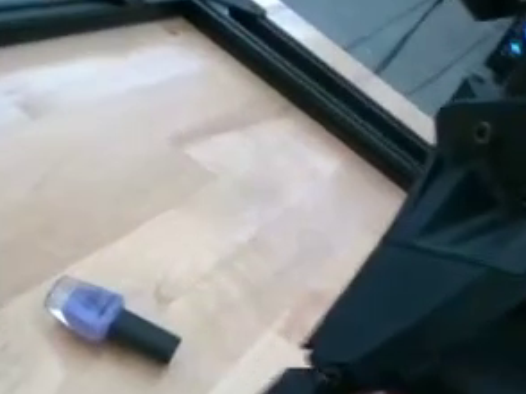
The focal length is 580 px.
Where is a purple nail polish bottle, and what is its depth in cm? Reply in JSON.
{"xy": [84, 305], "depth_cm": 26.2}
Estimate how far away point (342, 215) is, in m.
0.437
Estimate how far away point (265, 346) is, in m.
0.317
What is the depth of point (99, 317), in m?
0.262
